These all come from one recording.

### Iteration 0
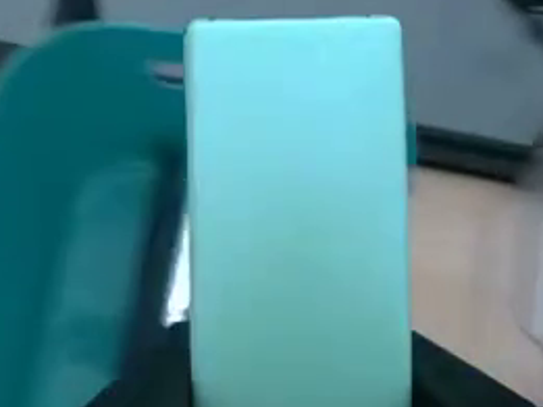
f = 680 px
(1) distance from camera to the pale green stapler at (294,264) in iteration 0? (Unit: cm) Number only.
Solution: 9.0

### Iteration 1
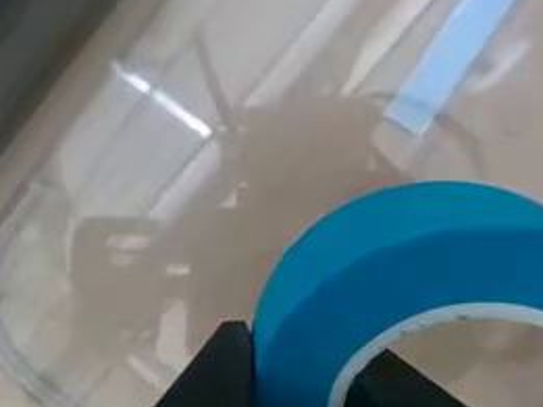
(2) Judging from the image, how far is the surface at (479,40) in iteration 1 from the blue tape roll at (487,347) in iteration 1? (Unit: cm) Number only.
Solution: 6.3
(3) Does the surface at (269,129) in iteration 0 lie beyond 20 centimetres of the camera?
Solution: no
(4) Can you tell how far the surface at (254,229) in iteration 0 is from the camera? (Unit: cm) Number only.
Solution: 9.1
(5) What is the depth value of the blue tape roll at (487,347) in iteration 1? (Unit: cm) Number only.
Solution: 14.1
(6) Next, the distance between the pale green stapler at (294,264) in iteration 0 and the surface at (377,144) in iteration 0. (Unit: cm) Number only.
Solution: 2.0
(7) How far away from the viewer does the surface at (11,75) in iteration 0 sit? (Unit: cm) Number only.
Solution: 28.9
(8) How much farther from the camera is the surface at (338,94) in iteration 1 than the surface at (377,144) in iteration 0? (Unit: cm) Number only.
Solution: 4.9
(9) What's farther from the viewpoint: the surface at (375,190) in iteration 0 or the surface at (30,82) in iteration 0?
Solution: surface at (30,82) in iteration 0
